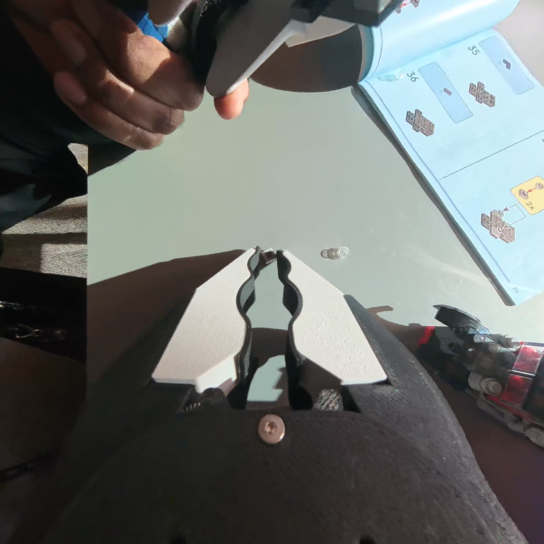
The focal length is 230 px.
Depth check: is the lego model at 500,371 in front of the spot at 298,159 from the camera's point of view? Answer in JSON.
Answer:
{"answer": true}
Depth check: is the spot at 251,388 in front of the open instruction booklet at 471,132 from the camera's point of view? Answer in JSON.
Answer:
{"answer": true}
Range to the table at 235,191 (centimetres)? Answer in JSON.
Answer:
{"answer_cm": 16.7}
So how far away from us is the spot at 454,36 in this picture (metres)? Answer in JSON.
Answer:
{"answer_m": 0.178}
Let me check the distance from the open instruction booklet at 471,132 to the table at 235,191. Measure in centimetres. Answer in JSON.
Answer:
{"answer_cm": 18.4}
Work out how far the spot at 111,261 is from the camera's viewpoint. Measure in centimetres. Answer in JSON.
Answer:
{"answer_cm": 15.7}
